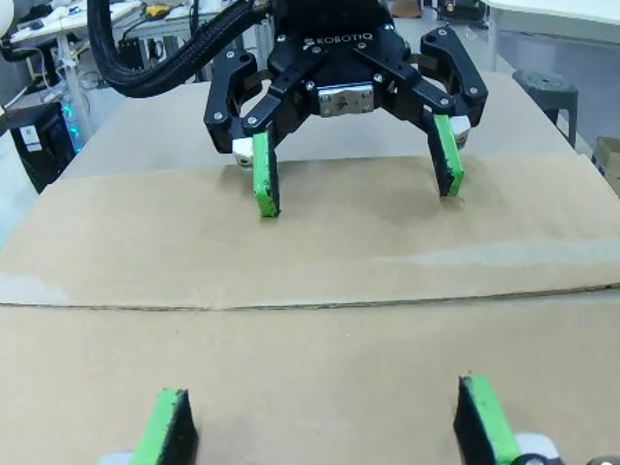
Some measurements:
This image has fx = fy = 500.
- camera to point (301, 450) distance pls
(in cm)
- 13.5 cm
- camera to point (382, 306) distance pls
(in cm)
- 18.5 cm
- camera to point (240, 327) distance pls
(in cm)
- 17.6 cm
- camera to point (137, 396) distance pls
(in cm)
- 15.3 cm
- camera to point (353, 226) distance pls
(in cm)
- 23.7 cm
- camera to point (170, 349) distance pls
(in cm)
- 17.0 cm
